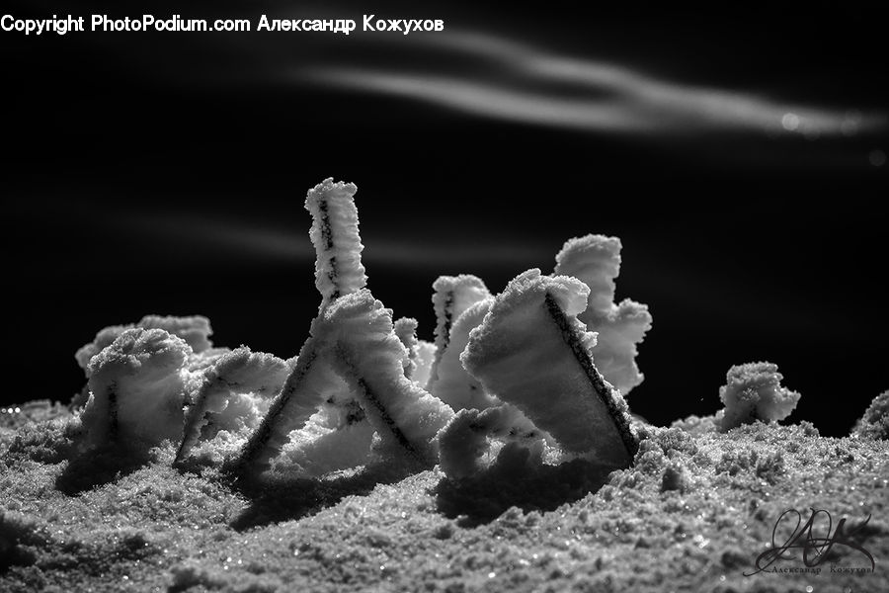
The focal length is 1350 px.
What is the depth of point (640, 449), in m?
0.421
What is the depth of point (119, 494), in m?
0.429
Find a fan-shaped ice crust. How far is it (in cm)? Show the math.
Location: (550, 367)
Opposite edges: (501, 294), (619, 465)
Apparent span = √((619 − 501)² + (465 − 294)²) = 208 px
Actual span ≈ 6.5 cm
Depth = focal length × actual span ÷ apparent span = 1350 × 6.5 ÷ 208 = 42.2 cm
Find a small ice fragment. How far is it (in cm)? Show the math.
Location: (451, 309)
Opposite edges: (426, 388), (465, 274)
Apparent span = √((465 − 426)² + (388 − 274)²) = 120 px
Actual span ≈ 4.7 cm
Depth = focal length × actual span ÷ apparent span = 1350 × 4.7 ÷ 120 = 52.9 cm
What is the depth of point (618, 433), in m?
0.422
